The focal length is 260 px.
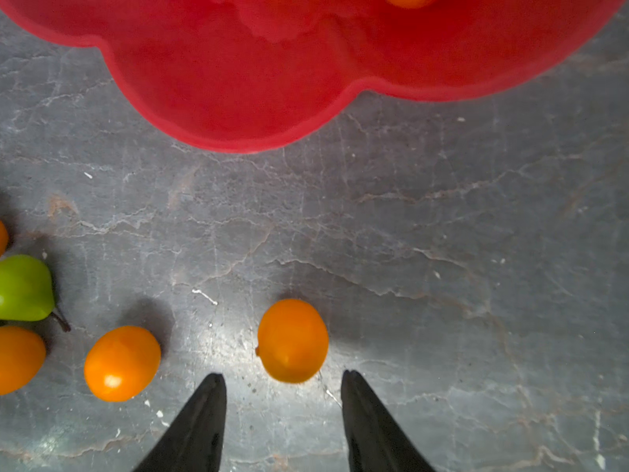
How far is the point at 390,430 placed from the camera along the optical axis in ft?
0.23

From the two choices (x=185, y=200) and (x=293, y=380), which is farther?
(x=185, y=200)

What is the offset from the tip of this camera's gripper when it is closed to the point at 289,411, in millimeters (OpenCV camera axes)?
(-2, 35, 43)

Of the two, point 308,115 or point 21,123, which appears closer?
point 308,115

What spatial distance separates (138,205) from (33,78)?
93 millimetres

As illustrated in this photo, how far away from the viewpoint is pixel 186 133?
79mm

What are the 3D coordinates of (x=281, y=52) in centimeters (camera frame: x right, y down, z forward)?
(-1.6, -7.8, 11.9)

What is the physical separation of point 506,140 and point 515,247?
1.75 inches

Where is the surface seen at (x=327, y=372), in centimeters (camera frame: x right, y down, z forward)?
(0.6, 6.5, 13.6)

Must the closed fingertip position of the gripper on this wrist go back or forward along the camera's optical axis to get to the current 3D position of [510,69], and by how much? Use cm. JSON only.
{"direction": "back", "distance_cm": 1.8}

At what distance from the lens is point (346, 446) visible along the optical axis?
138mm

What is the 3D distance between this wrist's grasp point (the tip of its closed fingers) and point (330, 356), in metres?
0.04

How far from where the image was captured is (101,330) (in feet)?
0.46

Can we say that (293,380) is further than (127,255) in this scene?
No

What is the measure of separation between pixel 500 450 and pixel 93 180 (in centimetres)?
24.3

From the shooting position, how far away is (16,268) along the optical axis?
4.65 inches

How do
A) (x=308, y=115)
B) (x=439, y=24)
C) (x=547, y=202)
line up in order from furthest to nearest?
(x=547, y=202) > (x=439, y=24) > (x=308, y=115)

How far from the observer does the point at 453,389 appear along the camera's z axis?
0.442 feet

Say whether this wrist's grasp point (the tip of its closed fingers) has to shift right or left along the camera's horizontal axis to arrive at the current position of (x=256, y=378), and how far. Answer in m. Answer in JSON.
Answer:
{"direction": "left", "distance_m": 0.020}

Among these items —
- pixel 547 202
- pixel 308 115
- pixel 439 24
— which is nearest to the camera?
pixel 308 115

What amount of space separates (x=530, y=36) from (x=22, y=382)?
0.828 ft

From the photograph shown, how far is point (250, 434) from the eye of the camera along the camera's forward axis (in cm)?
13.9

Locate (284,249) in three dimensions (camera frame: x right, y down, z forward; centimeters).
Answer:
(-1.6, 0.7, 13.3)

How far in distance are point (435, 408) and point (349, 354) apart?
46mm

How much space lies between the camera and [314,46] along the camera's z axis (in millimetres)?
117

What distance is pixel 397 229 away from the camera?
131mm

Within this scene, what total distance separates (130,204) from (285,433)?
0.465 ft
